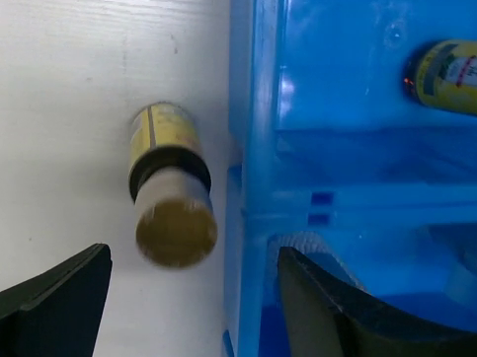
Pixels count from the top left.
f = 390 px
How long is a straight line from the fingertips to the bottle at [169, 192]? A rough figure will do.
3 cm away.

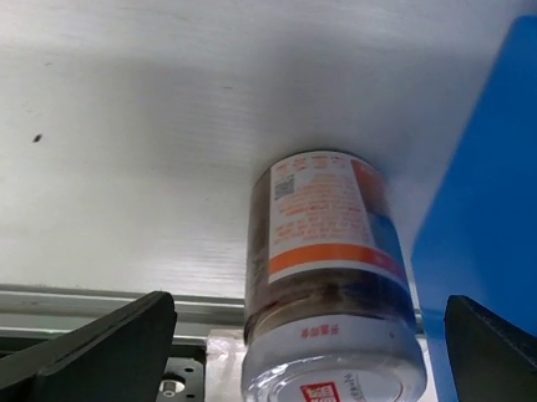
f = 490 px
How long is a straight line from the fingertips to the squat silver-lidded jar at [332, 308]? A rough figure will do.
1 cm away.

